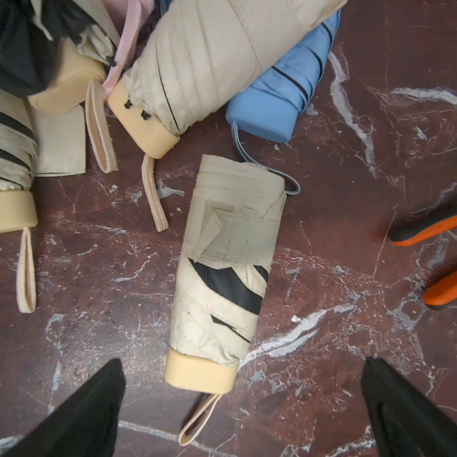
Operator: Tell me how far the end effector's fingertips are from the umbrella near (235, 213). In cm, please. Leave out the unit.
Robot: 10.0
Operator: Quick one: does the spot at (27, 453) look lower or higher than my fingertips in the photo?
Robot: lower
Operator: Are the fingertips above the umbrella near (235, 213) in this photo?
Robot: no
